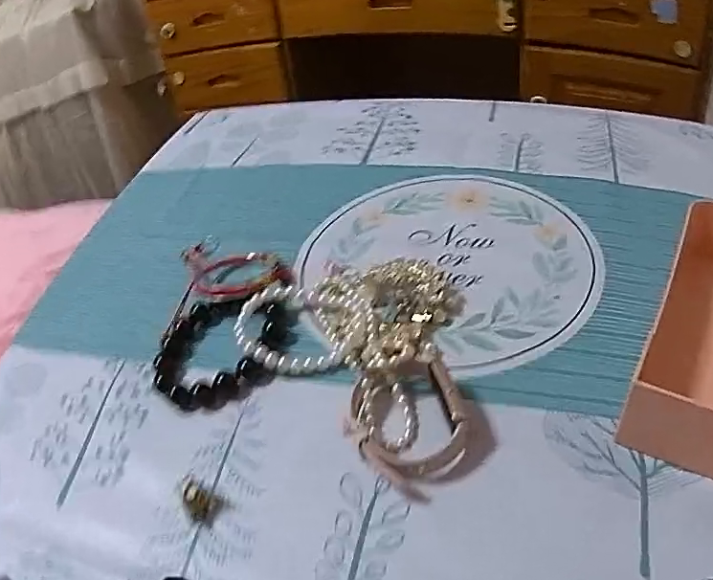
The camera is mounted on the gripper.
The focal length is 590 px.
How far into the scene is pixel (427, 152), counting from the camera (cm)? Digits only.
49.9

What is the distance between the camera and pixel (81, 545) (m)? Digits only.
0.275

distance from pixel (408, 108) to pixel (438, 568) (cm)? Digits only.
45.5

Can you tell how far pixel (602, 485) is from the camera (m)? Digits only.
0.249

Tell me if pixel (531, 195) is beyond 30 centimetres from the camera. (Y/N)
Y.

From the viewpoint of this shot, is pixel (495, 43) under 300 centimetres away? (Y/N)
Y.

